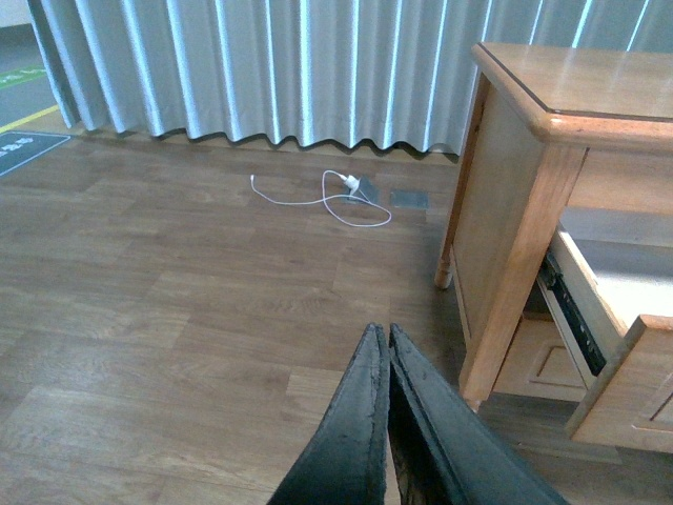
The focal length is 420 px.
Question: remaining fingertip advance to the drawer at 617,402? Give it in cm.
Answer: 14.8 cm

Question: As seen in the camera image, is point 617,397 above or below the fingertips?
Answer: below

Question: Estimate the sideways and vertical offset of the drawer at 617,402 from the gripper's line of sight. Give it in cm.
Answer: 21.3 cm right, 19.5 cm down

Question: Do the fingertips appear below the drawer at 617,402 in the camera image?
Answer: no

